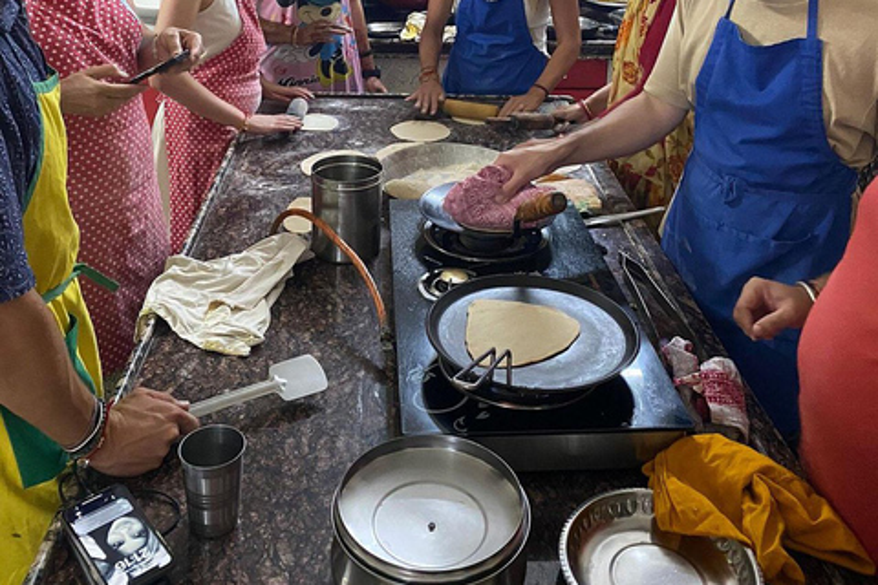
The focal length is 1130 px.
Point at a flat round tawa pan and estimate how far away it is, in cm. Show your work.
Location: (560, 295)
Edge pixels: (428, 315), (639, 346)
Span in pixels = sqrt((639 - 428)^2 + (346 - 315)^2) = 213 px
Real span: about 27.6 cm
Distance = focal length * real span / span in pixels = 1130 * 27.6 / 213 = 146.4 cm
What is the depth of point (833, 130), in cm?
161.7
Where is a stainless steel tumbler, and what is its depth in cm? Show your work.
Location: (213, 478)
Edge pixels: (211, 536), (214, 425)
Span in pixels = sqrt((214 - 211)^2 + (536 - 425)^2) = 111 px
Real span: about 12.3 cm
Distance = focal length * real span / span in pixels = 1130 * 12.3 / 111 = 125.2 cm
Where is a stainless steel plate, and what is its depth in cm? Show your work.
Location: (432, 507)
Edge pixels: (335, 503), (527, 510)
Span in pixels = sqrt((527 - 335)^2 + (510 - 503)^2) = 192 px
Real span: about 20.5 cm
Distance = focal length * real span / span in pixels = 1130 * 20.5 / 192 = 120.7 cm
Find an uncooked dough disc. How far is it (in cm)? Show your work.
Location: (518, 329)
Edge pixels: (467, 324), (578, 335)
Span in pixels = sqrt((578 - 467)^2 + (335 - 324)^2) = 112 px
Real span: about 14.5 cm
Distance = focal length * real span / span in pixels = 1130 * 14.5 / 112 = 146.3 cm
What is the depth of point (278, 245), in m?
1.750
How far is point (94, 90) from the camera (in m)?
1.789
